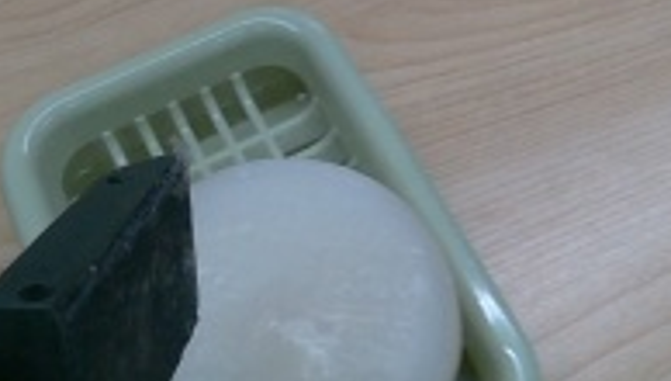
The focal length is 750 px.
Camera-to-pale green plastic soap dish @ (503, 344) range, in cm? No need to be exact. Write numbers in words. fifteen centimetres
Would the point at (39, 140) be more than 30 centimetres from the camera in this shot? no
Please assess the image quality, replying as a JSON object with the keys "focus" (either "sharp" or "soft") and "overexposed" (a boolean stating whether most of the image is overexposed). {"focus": "soft", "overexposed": false}
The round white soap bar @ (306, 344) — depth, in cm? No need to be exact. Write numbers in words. thirteen centimetres
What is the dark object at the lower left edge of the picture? A black gripper finger
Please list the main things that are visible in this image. Round white bar, pale green slotted dish, black gripper finger, wood-grain surface
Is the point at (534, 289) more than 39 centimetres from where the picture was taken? no
